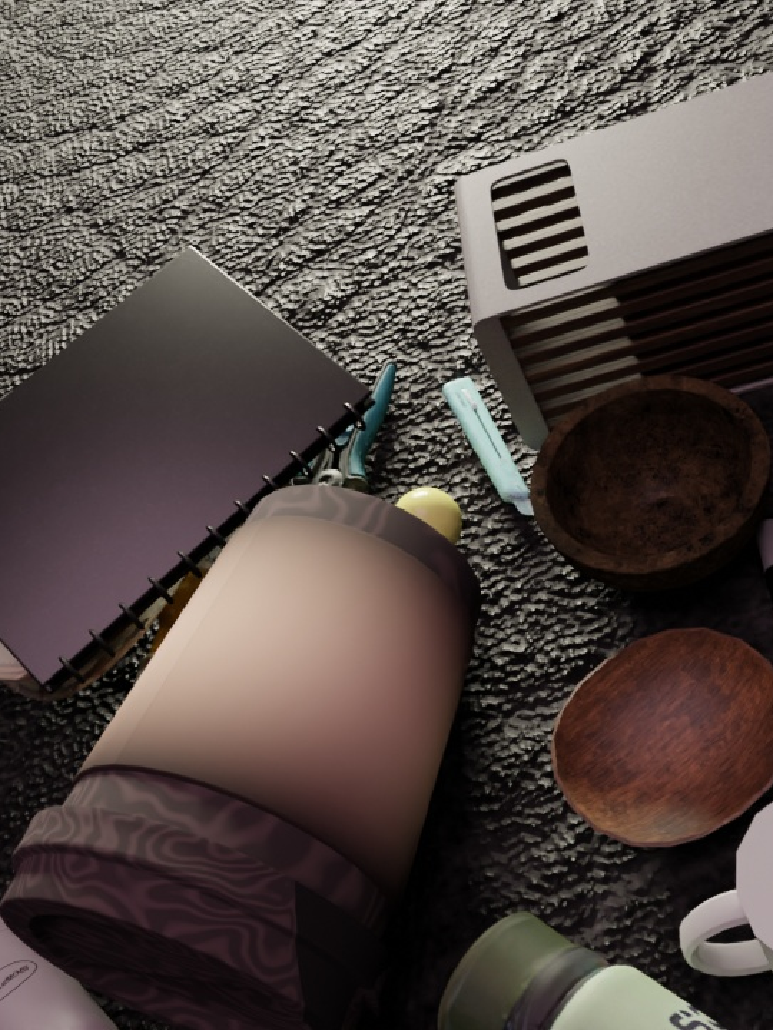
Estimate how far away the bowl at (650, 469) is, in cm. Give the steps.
Edge pixels: (530, 481), (768, 481)
Physical size ≈ 12.3 cm
Apparent size = 768 − 530 = 238 px
Focal length ≈ 1310 px
Depth = focal length × physical size ÷ apparent size = 1310 × 12.3 ÷ 238 = 67.7 cm
